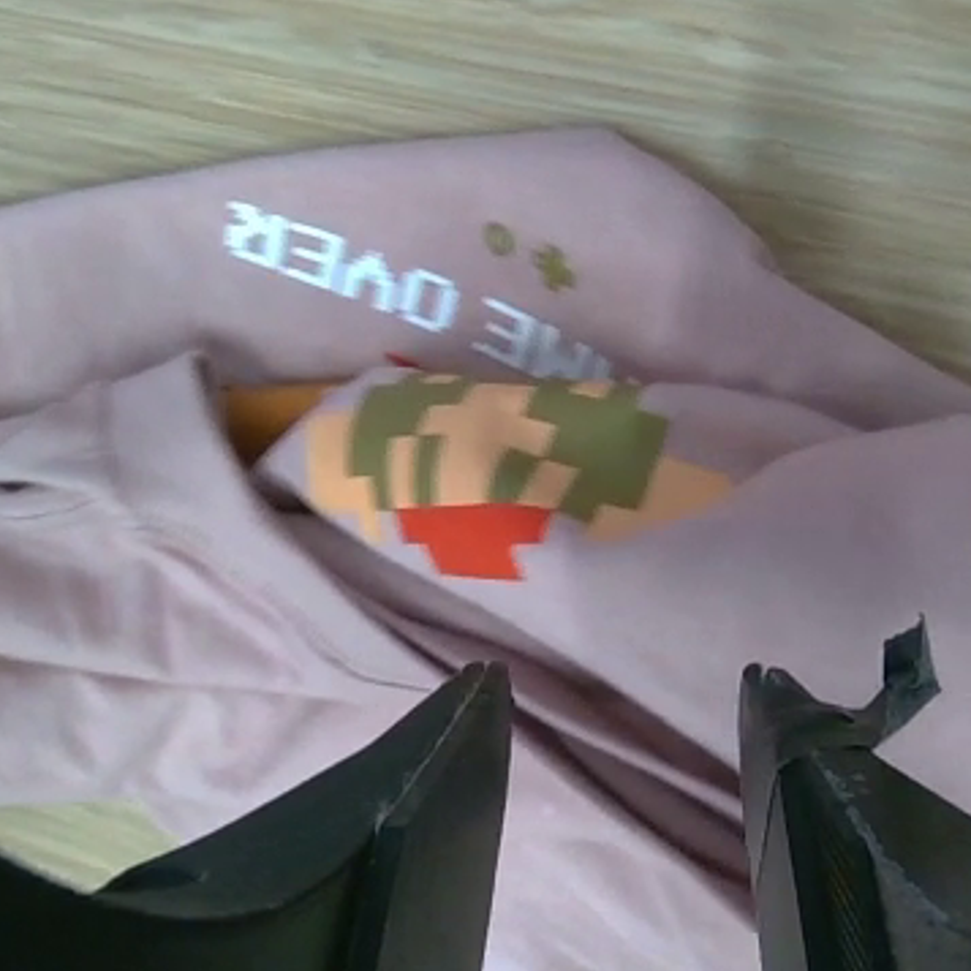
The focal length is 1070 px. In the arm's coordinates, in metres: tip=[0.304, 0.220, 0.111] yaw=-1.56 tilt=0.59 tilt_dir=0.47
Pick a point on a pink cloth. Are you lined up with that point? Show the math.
Pink cloth: pixel (42, 597)
Going straight down, the gripper lands at: (681, 602)
Offset right in the image ≈ -0.161 m
Offset up in the image ≈ -0.026 m
Image right, in the arm's axes = (cos(yaw), sin(yaw)) = (cos(-1.56), sin(-1.56)) = (0.011, -1.000)
Image up, in the arm's axes = (-sin(yaw), cos(yaw)) = (1.000, 0.011)
Move = offset right × image right + offset up × image up = -0.161 × (0.011, -1.000) + (-0.026) × (1.000, 0.011) = (-0.028, 0.161) m
New position = tip + move = (0.304, 0.220) + (-0.028, 0.161) = (0.276, 0.381) m
Length of the move = √((-0.028)² + 0.161²) = 0.163 m
Lined up (within 0.02 m)? 0.163 ≥ 0.02, so no
